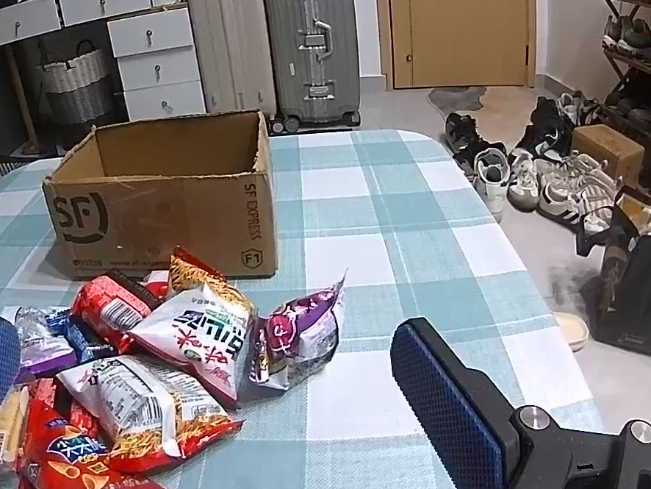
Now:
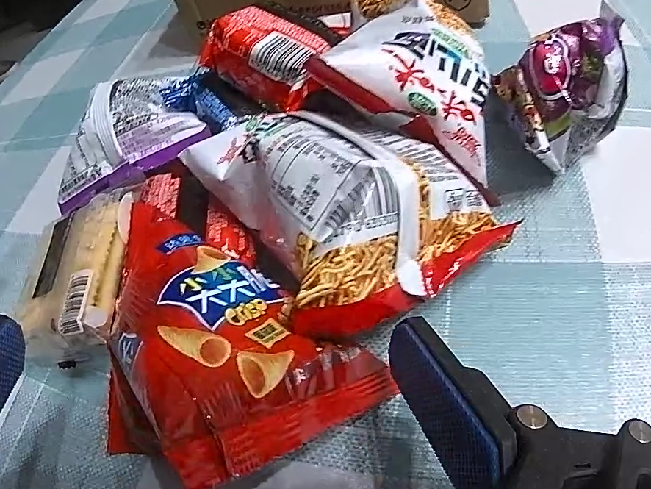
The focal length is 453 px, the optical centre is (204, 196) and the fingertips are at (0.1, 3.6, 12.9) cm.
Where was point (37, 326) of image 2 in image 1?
out of view
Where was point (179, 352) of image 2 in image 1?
[57, 471]
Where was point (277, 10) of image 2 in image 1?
[122, 276]
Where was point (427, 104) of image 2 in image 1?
[195, 356]
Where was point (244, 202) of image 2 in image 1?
[90, 404]
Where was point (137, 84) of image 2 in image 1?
[30, 311]
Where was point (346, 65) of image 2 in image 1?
[149, 334]
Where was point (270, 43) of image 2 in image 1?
[113, 306]
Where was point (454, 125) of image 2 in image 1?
[212, 366]
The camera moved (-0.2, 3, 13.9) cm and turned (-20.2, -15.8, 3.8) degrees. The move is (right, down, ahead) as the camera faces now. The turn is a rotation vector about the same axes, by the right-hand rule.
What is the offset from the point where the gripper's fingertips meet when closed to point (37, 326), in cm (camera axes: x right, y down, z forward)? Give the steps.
Same point in image 1: out of view, so can't triangulate
Depth by eye ≈ 16.5 cm
Right of the camera ≈ -6.6 cm
Down from the camera ≈ 5.1 cm
From the fingertips = (right, down, depth) − fingertips = (-6.6, 5.1, 16.5) − (0.1, 3.6, 12.9) = (-6.7, 1.5, 3.6) cm
Is that point where the fingertips would close? no
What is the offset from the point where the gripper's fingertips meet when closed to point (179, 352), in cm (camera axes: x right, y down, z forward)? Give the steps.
Same point in image 1: (57, 471)
Lens distortion: too large to triangulate
Depth by eye ≈ 9.3 cm
Right of the camera = (x − centre x) × depth ÷ focal length = (179 − 204) × 9.3 ÷ 453 = -0.5 cm
Down from the camera = (y − centre y) × depth ÷ focal length = (352 − 196) × 9.3 ÷ 453 = 3.2 cm
From the fingertips = (right, down, depth) − fingertips = (-0.5, 3.2, 9.3) − (0.1, 3.6, 12.9) = (-0.6, -0.4, -3.6) cm
Is that point where the fingertips would close? maybe
